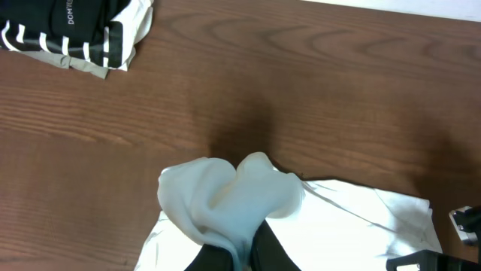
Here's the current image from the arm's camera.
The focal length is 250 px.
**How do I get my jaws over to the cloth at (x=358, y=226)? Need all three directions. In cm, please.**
right by 17.9 centimeters, then down by 21.8 centimeters, then forward by 20.5 centimeters

